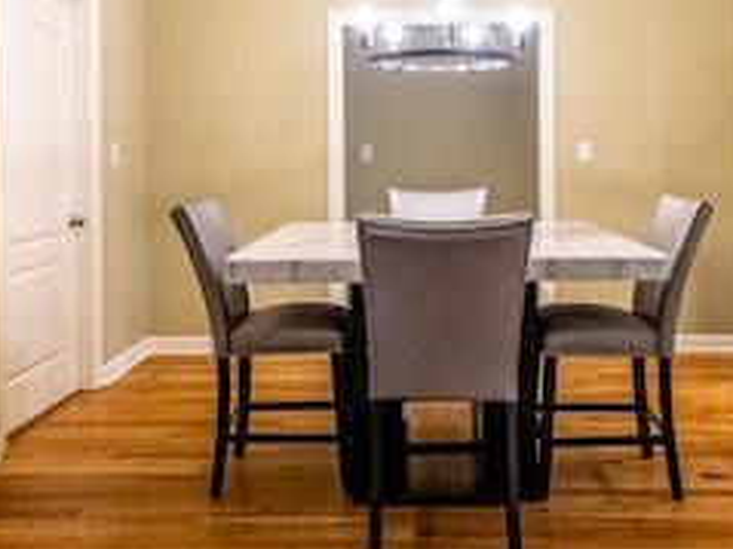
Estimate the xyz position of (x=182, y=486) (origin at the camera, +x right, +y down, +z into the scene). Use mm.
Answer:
(-598, 681, 3355)

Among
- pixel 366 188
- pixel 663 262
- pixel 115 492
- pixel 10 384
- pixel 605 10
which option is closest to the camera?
pixel 663 262

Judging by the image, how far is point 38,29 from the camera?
13.1 feet

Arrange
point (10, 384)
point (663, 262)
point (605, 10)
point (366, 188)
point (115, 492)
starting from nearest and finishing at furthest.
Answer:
point (663, 262) → point (115, 492) → point (10, 384) → point (605, 10) → point (366, 188)

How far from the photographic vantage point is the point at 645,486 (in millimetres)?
3232

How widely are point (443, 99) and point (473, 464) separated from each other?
3.90 metres

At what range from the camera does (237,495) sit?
3.25 meters

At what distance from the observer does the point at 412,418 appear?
4050 millimetres

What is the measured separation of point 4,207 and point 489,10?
2.72 metres

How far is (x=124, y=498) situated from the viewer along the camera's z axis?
3.25 m

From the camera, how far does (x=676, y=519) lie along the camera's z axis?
2.94 m

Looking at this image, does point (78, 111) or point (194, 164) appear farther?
point (194, 164)

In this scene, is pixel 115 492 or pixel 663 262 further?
pixel 115 492

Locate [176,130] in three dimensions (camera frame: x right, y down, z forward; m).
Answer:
(-1.03, -0.81, 5.34)

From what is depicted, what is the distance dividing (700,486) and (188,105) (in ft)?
11.1

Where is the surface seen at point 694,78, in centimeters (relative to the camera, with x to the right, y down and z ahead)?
(178, -106, 505)

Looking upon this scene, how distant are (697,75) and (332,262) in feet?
10.4

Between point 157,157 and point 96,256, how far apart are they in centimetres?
94

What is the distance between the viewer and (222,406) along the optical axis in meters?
3.26

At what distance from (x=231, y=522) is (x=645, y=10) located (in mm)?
3506

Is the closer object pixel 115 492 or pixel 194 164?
pixel 115 492

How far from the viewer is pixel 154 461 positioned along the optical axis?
3621 millimetres

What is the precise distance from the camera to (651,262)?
2628 mm
